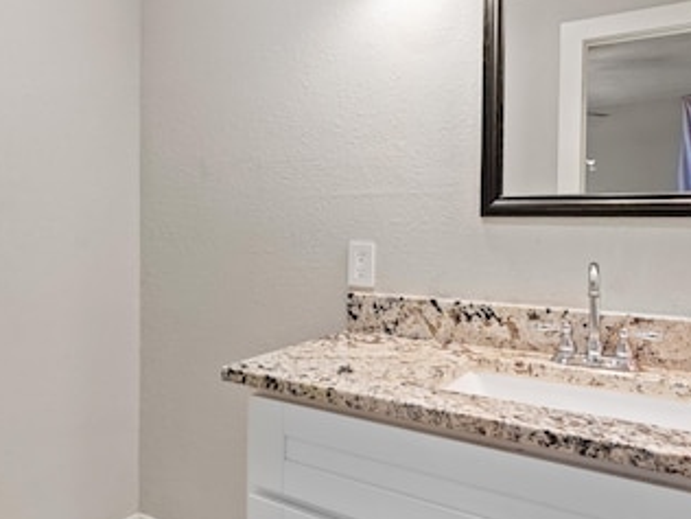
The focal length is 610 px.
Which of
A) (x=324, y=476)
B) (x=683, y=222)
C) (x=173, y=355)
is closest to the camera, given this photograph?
(x=324, y=476)

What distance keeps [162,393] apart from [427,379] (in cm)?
119

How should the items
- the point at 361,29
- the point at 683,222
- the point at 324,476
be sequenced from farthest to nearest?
the point at 361,29, the point at 683,222, the point at 324,476

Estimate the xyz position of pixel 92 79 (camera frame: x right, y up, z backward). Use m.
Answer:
(-0.83, 0.58, -1.86)

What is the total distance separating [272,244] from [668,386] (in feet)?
3.44

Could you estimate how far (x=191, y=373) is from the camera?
198 centimetres

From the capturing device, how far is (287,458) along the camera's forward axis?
3.75ft

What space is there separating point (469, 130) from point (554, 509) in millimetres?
897

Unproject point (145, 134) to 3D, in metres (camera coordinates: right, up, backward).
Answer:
(-0.71, 0.44, -2.04)

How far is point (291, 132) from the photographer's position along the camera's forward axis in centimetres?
176

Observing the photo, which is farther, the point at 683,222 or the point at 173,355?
the point at 173,355

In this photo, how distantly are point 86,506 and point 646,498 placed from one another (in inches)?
66.7

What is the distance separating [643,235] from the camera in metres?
1.37

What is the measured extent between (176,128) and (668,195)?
1.41 meters

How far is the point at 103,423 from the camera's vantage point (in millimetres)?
1965

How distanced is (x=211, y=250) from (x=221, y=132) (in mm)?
378

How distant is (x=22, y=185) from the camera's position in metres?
1.66

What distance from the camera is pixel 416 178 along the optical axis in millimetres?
1588

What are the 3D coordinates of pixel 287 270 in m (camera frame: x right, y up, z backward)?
(-0.18, -0.03, -1.79)

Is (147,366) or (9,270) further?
(147,366)

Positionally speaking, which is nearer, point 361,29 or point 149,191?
point 361,29

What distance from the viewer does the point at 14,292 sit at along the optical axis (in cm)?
166

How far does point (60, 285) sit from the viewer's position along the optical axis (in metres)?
1.80
